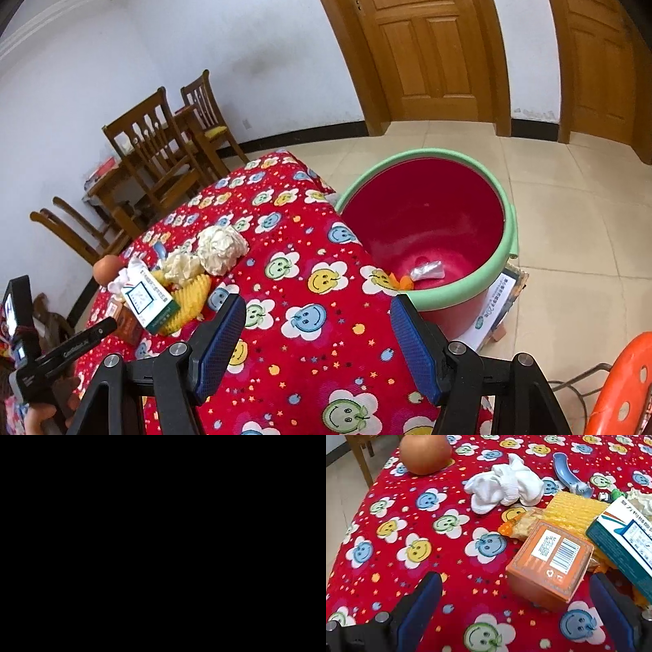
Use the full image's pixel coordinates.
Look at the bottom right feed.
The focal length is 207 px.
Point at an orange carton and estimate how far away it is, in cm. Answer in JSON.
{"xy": [549, 564], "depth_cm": 12.3}
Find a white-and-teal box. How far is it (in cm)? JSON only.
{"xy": [638, 554], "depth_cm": 12.4}
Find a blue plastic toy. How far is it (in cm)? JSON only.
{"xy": [570, 474], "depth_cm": 24.5}
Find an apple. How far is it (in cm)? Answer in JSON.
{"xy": [426, 452], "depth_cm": 24.6}
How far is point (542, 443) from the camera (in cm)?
31.6
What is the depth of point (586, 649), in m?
0.124
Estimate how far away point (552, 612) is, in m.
0.148
